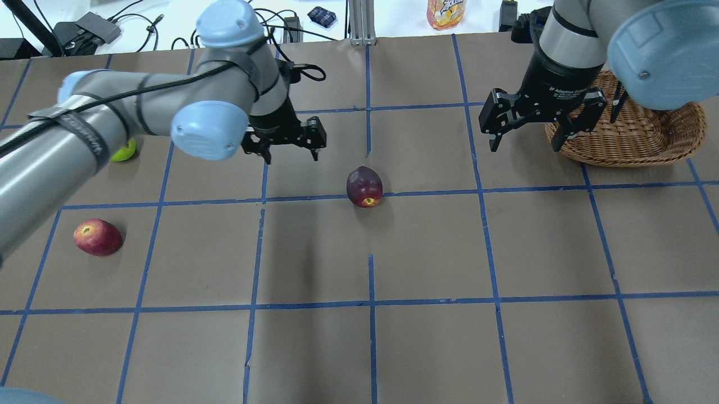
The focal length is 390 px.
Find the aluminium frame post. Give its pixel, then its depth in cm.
(361, 12), 97.3 cm
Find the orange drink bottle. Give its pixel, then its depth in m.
(441, 14), 1.147 m
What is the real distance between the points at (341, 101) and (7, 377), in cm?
90.5
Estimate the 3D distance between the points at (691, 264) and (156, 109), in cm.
98.8
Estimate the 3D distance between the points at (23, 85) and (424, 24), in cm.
116.0
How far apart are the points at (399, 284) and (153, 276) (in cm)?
52.0
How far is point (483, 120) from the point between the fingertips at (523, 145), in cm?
8.9
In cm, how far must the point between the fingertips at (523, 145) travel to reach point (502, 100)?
11.9
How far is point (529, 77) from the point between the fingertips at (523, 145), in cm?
13.9
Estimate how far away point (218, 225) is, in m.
0.873
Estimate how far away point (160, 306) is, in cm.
80.3
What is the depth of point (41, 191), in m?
0.352
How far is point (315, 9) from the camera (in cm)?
122.5
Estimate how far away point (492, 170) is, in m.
0.895
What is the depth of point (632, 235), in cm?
81.0
